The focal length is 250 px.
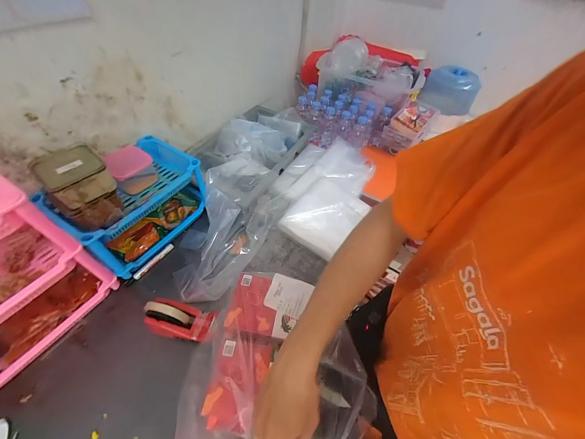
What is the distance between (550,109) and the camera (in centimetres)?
19.6

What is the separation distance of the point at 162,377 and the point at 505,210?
64.7 cm

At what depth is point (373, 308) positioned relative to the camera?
467 mm

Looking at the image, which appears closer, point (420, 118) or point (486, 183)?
point (486, 183)

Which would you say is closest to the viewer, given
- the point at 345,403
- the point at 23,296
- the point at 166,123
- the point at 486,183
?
the point at 486,183

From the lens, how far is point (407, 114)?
3.348 feet

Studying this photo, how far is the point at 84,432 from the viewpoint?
0.45 metres

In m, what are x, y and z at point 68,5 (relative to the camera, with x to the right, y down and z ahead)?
(-0.393, -0.375, 0.431)

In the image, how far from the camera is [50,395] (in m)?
0.48

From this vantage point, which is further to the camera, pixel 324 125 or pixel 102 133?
pixel 324 125

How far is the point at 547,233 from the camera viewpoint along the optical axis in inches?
7.10

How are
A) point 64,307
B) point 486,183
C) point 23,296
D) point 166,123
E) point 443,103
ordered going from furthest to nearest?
point 443,103, point 166,123, point 64,307, point 23,296, point 486,183

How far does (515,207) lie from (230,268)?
1.961 feet

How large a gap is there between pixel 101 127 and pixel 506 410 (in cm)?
82.3

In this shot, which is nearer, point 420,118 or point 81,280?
point 81,280

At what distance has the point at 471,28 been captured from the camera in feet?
3.56

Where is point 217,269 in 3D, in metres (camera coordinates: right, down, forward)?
(-0.197, 0.132, 0.650)

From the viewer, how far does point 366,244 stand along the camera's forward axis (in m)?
0.34

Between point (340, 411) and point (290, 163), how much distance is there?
2.444 feet

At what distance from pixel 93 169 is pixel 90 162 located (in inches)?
0.84

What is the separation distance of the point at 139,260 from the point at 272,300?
14.69 inches

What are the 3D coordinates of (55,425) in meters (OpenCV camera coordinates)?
(-0.433, 0.377, 0.450)

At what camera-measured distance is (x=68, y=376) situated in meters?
0.49
